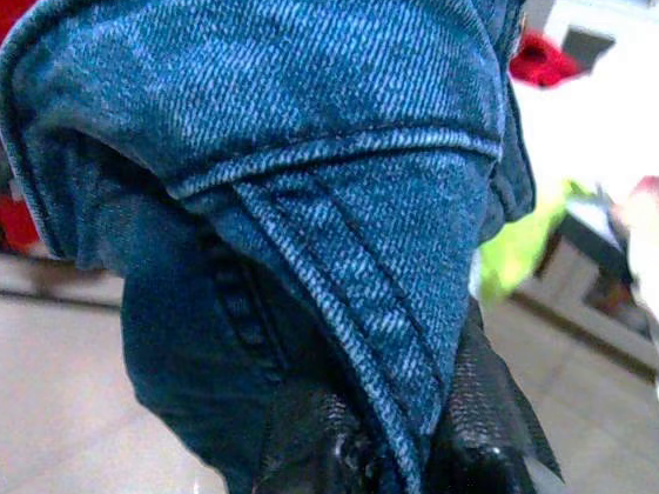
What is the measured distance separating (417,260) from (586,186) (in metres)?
0.290

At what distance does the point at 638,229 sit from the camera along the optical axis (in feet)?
0.834

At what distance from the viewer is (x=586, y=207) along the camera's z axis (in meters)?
0.292

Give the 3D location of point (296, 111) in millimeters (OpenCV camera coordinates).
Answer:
(-4, -18, 62)

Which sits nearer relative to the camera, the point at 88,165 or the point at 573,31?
the point at 88,165

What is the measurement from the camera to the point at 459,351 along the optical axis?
0.067 meters

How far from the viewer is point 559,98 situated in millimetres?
415

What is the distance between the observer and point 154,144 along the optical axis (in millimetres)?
68

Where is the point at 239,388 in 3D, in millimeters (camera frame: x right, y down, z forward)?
(-23, 36, 118)

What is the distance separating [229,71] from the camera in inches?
2.49

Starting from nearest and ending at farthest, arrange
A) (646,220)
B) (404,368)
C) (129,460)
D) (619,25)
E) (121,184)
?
(404,368)
(121,184)
(646,220)
(129,460)
(619,25)

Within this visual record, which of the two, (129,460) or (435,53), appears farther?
(129,460)

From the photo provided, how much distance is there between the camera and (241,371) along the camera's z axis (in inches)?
4.44

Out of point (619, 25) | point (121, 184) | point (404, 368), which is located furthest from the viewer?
point (619, 25)

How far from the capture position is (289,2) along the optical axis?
6.4cm

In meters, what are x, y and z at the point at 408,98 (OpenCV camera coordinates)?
(0.011, -0.020, 0.064)

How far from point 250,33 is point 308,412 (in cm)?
5.1

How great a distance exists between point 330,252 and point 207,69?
1.20 inches

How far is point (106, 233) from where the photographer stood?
12.0 cm

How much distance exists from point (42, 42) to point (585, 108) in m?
0.444

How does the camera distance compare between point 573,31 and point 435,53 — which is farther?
point 573,31

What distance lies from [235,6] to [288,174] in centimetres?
2.5
